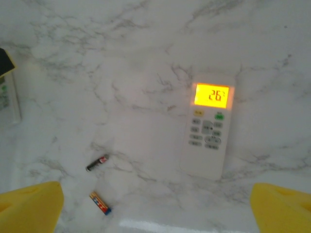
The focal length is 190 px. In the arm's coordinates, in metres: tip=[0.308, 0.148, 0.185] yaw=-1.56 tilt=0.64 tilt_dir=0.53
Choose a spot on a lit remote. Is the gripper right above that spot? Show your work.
Lit remote: pixel (206, 140)
Going straight down, the gripper lands at: (202, 160)
Offset right in the image: about 0.005 m
Offset up in the image: about 0.025 m
Image right, in the arm's axes = (cos(yaw), sin(yaw)) = (cos(-1.56), sin(-1.56)) = (0.011, -1.000)
Image up, in the arm's axes = (-sin(yaw), cos(yaw)) = (1.000, 0.011)
Move = offset right * image right + offset up * image up = 0.005 * (0.011, -1.000) + 0.025 * (1.000, 0.011) = (0.025, -0.005) m
New position = tip + move = (0.308, 0.148) + (0.025, -0.005) = (0.333, 0.143) m
Length of the move = sqrt(0.025^2 + (-0.005)^2) = 0.025 m
Lined up (within 0.02 m)? 0.025 >= 0.02, so no
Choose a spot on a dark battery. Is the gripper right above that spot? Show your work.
Dark battery: pixel (97, 163)
Going straight down, the gripper lands at: (202, 160)
Offset right in the image: about -0.160 m
Offset up in the image: about -0.011 m
Image right, in the arm's axes = (cos(yaw), sin(yaw)) = (cos(-1.56), sin(-1.56)) = (0.011, -1.000)
Image up, in the arm's axes = (-sin(yaw), cos(yaw)) = (1.000, 0.011)
Move = offset right * image right + offset up * image up = -0.160 * (0.011, -1.000) + (-0.011) * (1.000, 0.011) = (-0.013, 0.160) m
New position = tip + move = (0.308, 0.148) + (-0.013, 0.160) = (0.295, 0.308) m
Length of the move = sqrt((-0.013)^2 + 0.160^2) = 0.161 m
Lined up (within 0.02 m)? 0.161 >= 0.02, so no
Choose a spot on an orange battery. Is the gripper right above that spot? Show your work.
Orange battery: pixel (100, 203)
Going straight down, the gripper lands at: (202, 160)
Offset right in the image: about -0.155 m
Offset up in the image: about -0.072 m
Image right, in the arm's axes = (cos(yaw), sin(yaw)) = (cos(-1.56), sin(-1.56)) = (0.011, -1.000)
Image up, in the arm's axes = (-sin(yaw), cos(yaw)) = (1.000, 0.011)
Move = offset right * image right + offset up * image up = -0.155 * (0.011, -1.000) + (-0.072) * (1.000, 0.011) = (-0.074, 0.154) m
New position = tip + move = (0.308, 0.148) + (-0.074, 0.154) = (0.234, 0.302) m
Length of the move = sqrt((-0.074)^2 + 0.154^2) = 0.171 m
Lined up (within 0.02 m)? 0.171 >= 0.02, so no
